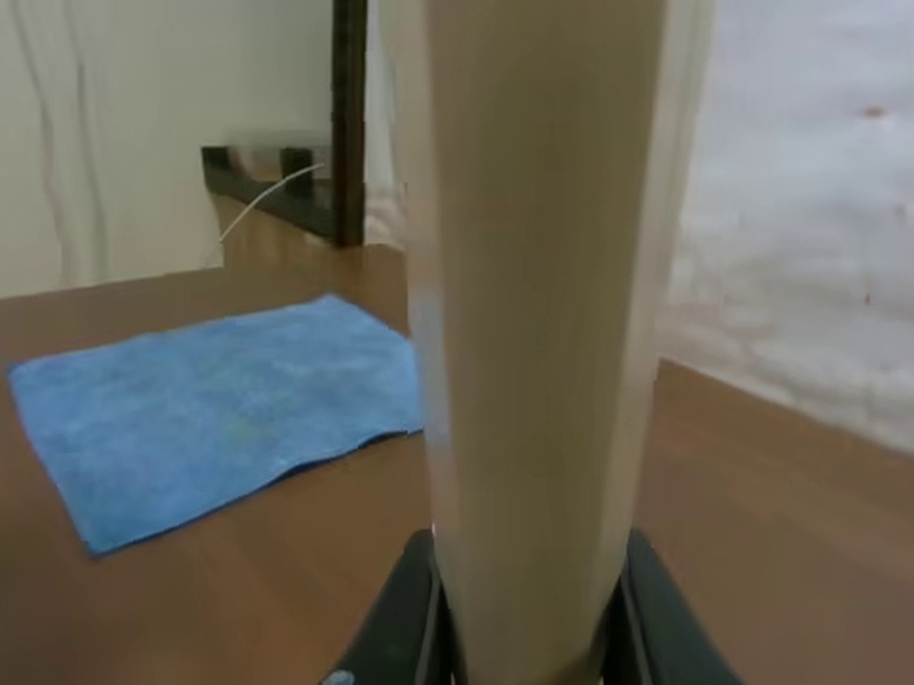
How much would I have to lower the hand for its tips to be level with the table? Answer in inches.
7.5

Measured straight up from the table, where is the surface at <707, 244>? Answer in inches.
4.7

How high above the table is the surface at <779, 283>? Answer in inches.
4.1

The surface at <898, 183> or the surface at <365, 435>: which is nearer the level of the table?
surface at <365, 435>

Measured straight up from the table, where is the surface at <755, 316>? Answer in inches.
2.7

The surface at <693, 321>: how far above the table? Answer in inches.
1.8

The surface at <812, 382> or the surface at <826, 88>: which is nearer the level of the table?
surface at <812, 382>

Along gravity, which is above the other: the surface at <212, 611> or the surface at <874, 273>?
surface at <874, 273>

